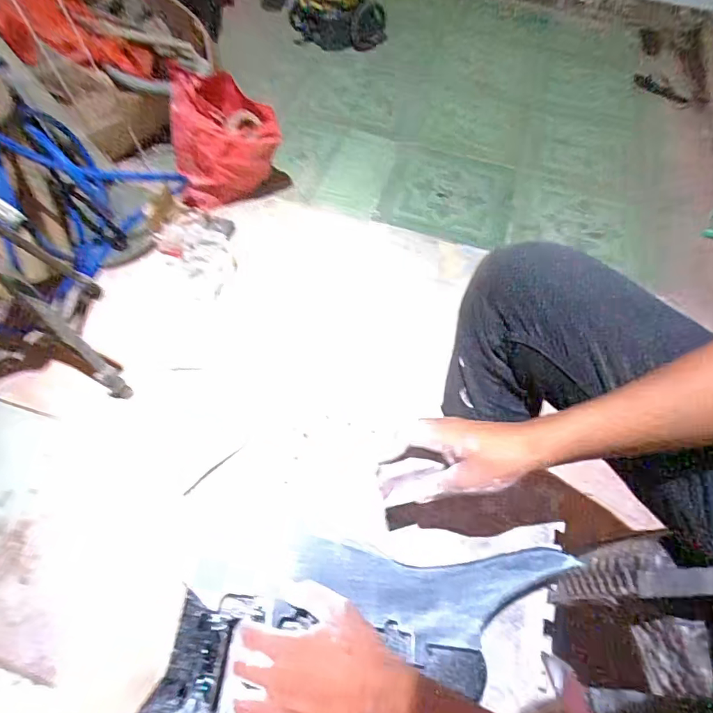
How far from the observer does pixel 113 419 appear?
990mm

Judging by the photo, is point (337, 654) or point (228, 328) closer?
point (337, 654)

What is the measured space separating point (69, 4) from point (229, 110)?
0.517 m

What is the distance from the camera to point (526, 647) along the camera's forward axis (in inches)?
18.17

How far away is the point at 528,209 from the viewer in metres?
1.350

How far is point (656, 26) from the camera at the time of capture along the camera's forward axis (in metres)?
1.992

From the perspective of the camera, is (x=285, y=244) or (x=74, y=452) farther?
(x=285, y=244)

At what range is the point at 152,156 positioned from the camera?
1.328 m

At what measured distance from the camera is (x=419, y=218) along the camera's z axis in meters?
1.332

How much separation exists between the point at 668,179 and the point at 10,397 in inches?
74.03

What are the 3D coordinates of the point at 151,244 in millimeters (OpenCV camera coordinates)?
(-516, -281, 1184)

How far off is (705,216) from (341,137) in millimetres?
1120

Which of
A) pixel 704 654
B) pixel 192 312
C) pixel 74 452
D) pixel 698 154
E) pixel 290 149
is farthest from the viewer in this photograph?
pixel 698 154

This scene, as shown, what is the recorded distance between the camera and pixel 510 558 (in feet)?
1.508

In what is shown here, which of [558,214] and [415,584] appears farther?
[558,214]

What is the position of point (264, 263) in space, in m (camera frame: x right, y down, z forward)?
(-0.240, -0.243, 1.231)

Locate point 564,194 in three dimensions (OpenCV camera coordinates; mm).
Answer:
(614, -478, 1390)

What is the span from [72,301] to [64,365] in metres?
0.163

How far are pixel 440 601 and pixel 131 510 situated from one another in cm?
71.6

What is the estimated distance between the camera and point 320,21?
1720 millimetres

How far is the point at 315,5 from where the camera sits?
166.5cm

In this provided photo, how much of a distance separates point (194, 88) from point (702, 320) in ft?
4.607

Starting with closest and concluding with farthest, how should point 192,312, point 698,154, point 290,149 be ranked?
1. point 192,312
2. point 290,149
3. point 698,154
